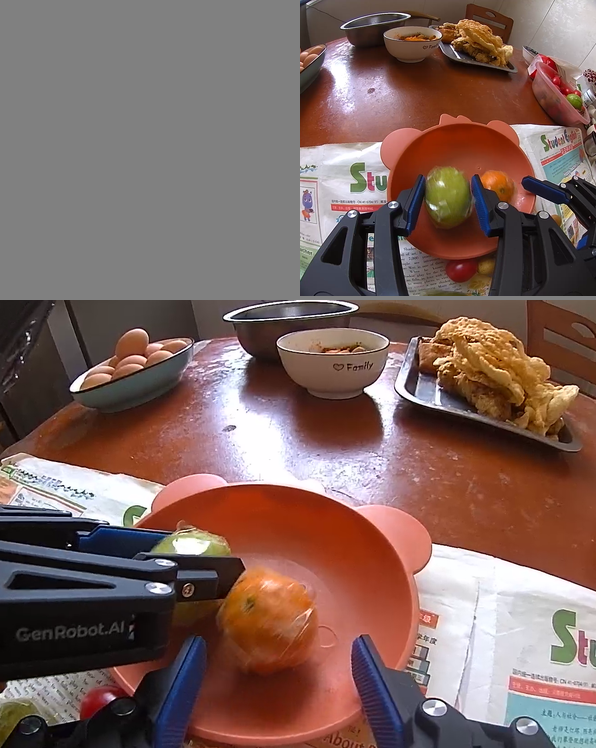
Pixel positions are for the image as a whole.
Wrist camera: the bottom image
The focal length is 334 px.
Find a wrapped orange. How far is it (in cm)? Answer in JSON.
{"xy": [267, 619], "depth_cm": 11.9}
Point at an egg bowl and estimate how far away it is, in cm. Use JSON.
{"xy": [136, 370], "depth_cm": 32.6}
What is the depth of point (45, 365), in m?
0.579
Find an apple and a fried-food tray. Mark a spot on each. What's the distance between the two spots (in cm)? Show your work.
Apple: at (190, 544), depth ≈ 14.6 cm
Fried-food tray: at (488, 380), depth ≈ 24.4 cm
Difference across the image ≈ 29.9 cm
Depth difference = 24.4 - 14.6 = 9.8 cm
Distance = sqrt(difference across the image^2 + depth difference^2) = sqrt(29.9^2 + 9.8^2) = 31.5 cm
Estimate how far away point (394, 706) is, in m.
0.079
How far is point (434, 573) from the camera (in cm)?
16.3
